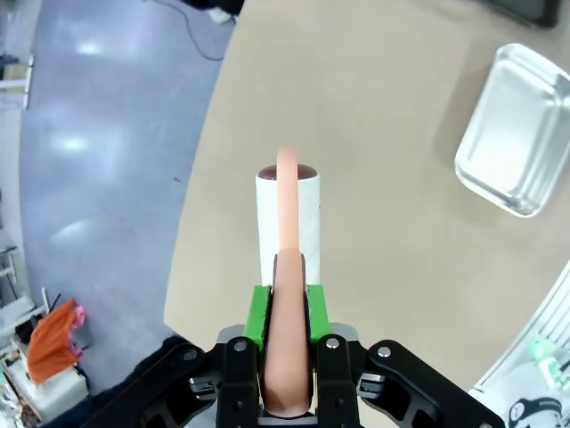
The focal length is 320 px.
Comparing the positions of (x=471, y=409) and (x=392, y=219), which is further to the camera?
(x=392, y=219)

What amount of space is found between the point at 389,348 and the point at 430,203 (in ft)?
1.12

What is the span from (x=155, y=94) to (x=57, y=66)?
47.88 inches

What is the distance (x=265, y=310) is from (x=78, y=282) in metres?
2.78

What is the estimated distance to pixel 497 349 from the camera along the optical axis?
40.5 cm

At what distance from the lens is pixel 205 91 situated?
1.47m

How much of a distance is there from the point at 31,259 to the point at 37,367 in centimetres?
128.3

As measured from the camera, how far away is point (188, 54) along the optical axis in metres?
1.45

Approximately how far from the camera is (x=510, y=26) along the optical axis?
11.41 inches

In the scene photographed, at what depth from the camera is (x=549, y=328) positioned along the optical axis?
0.48 m

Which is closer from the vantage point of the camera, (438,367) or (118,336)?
(438,367)

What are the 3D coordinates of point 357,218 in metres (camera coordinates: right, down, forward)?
(0.102, 0.000, 0.442)

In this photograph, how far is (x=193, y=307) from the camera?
0.61 m

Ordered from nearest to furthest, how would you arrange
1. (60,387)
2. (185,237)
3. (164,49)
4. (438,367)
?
(438,367) < (185,237) < (164,49) < (60,387)

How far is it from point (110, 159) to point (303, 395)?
6.780ft

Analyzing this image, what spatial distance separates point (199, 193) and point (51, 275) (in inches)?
114.85

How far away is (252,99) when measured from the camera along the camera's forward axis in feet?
1.49

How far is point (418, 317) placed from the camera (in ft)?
1.46

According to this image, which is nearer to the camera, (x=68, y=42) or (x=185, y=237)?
(x=185, y=237)

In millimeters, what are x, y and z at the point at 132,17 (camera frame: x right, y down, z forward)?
(-899, -1196, 1510)

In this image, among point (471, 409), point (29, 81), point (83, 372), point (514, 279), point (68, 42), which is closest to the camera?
point (471, 409)

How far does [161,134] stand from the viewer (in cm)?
161.3

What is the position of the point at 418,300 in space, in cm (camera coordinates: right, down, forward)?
(19.8, 12.0, 43.9)
